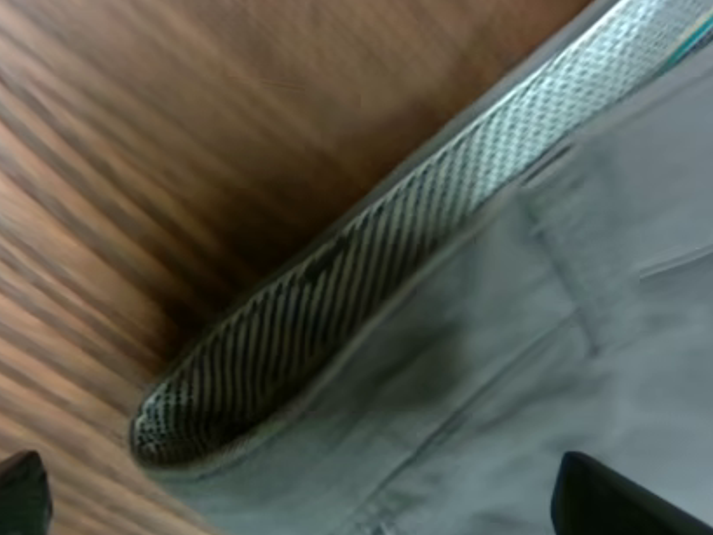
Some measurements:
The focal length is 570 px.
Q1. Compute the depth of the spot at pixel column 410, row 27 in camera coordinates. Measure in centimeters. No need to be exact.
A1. 9 centimeters

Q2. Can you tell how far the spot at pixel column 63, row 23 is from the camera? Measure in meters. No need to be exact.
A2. 0.08 meters

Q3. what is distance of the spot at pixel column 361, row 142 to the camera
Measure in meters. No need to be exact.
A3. 0.10 meters

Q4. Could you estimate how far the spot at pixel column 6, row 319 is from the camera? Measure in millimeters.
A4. 94 millimeters

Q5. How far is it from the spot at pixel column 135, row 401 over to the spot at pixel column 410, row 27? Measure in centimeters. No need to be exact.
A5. 9 centimeters

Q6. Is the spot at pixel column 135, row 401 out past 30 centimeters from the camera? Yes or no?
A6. no

